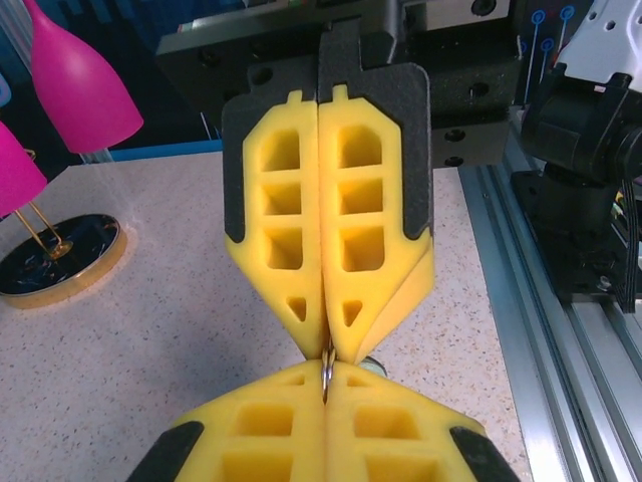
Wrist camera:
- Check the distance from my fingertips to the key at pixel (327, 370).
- The fingertips are 0.011 m from the key at pixel (327, 370).
